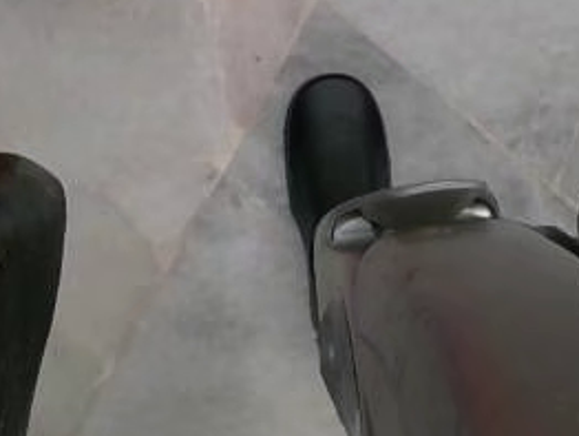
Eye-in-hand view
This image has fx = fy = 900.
> Please report the distance between the lens and the surface at (290, 328). Roughly is fine.
65cm
> Say the depth of the surface at (350, 21). Roughly is fine.
62cm
> How far does the surface at (215, 142) lie from the point of view of this shot? Roughly is fine.
63cm
> Guess how far the surface at (480, 160) is from the lens. Roughly is fine.
63cm
